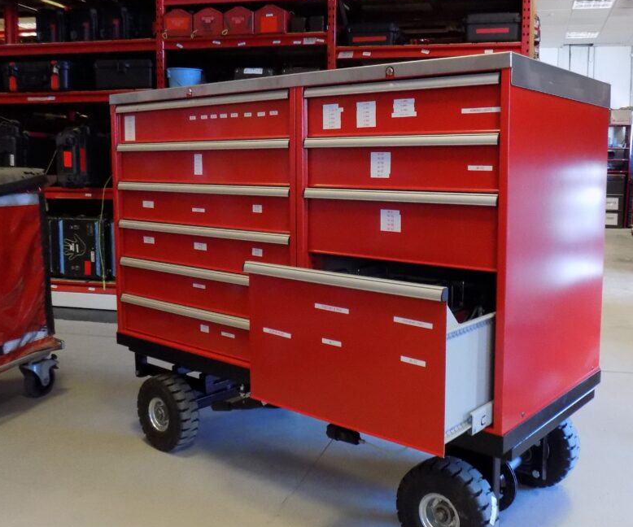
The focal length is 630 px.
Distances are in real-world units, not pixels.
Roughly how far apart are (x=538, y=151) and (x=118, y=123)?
183cm

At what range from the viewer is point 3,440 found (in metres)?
2.79

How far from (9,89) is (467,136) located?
189 inches

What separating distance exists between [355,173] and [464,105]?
1.38ft

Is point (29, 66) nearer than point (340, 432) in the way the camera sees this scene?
No

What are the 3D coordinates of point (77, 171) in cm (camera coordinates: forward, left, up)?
(493, 189, 73)

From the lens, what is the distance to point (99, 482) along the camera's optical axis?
2.41 meters

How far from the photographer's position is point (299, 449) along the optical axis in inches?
106

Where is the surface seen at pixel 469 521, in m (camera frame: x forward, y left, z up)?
(1.81, -0.42, -0.71)

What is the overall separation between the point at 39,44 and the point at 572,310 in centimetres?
466

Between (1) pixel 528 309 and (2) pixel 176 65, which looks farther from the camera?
(2) pixel 176 65

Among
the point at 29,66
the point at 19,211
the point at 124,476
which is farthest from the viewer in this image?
the point at 29,66

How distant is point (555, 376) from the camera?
6.74ft

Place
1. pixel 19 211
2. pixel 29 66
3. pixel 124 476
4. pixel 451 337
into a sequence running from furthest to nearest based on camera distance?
1. pixel 29 66
2. pixel 19 211
3. pixel 124 476
4. pixel 451 337

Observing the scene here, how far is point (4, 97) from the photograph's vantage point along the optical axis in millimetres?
5138

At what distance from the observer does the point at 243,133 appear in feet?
7.61

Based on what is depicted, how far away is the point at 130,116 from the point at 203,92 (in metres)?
0.52

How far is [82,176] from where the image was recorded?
4.93 metres

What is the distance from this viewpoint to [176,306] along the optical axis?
8.63 feet

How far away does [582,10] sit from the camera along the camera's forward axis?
1091cm

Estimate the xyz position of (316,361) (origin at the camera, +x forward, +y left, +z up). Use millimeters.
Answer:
(1905, 2, -291)

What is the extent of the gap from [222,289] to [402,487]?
0.99 metres
